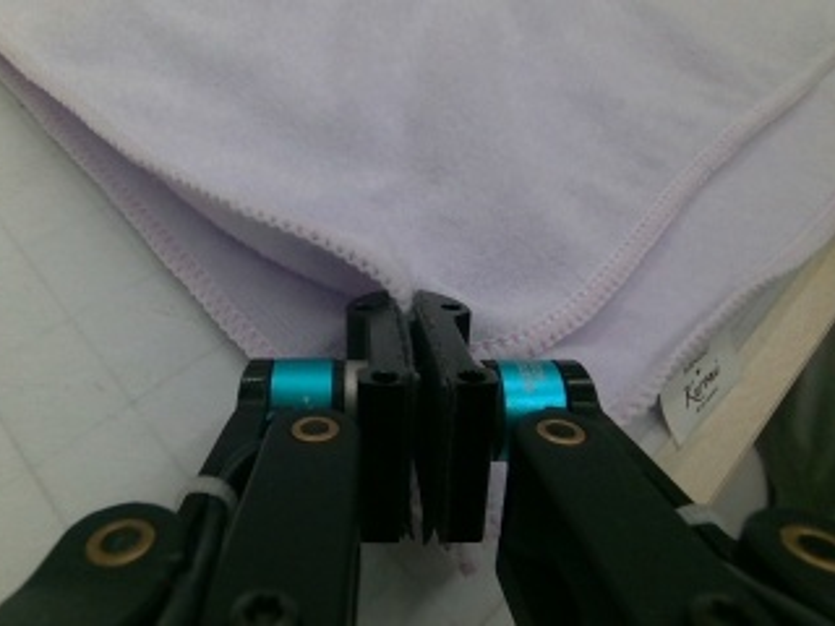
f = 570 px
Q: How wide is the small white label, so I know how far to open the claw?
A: 1.1 centimetres
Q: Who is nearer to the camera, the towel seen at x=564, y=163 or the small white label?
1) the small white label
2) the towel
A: 1)
